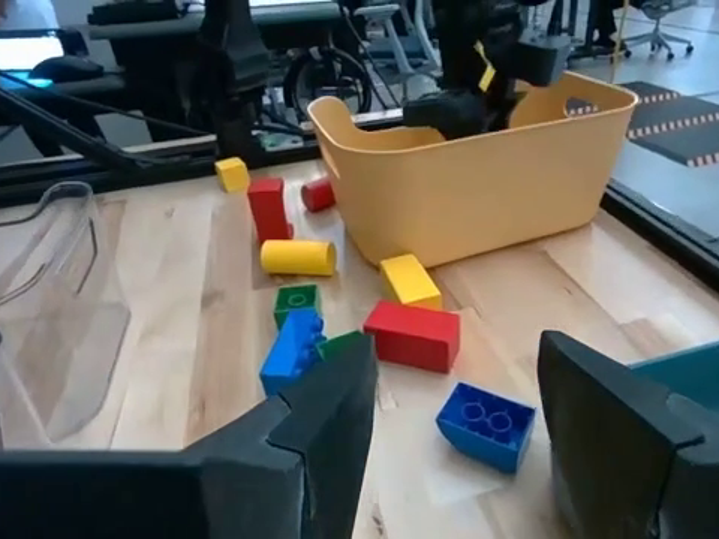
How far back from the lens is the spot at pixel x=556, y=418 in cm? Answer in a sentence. The distance from the camera to the spot at pixel x=556, y=418 is 9.0cm.
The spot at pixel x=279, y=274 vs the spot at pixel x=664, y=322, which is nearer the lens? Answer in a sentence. Weighing the spot at pixel x=279, y=274 against the spot at pixel x=664, y=322 for camera distance, the nearer is the spot at pixel x=664, y=322.
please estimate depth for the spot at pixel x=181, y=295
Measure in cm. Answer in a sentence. In this image, the depth of the spot at pixel x=181, y=295 is roughly 43.4cm.
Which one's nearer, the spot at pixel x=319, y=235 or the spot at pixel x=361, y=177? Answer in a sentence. Of the spot at pixel x=319, y=235 and the spot at pixel x=361, y=177, the camera is closer to the spot at pixel x=361, y=177.
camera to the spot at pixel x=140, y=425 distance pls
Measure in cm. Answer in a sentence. The distance between the lens and the spot at pixel x=140, y=425 is 31.7cm.
